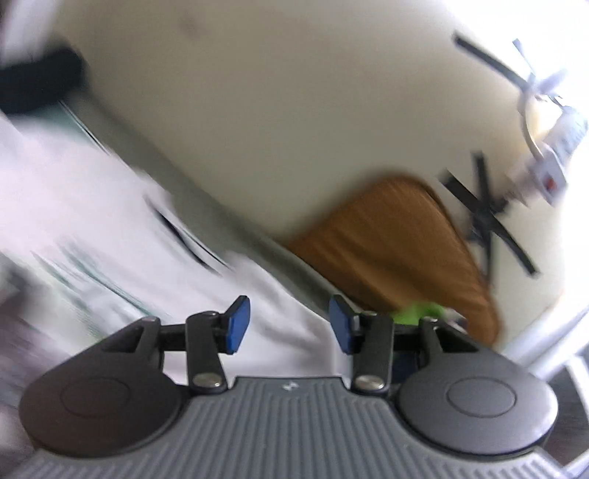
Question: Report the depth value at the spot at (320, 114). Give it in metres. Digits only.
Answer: 0.272

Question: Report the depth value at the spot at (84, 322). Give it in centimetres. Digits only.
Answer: 13.4

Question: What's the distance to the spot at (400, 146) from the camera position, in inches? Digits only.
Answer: 10.1

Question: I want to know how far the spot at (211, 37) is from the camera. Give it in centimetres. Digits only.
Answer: 26.9

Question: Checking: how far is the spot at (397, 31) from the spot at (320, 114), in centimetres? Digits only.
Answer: 13.3

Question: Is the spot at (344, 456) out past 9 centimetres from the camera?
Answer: No

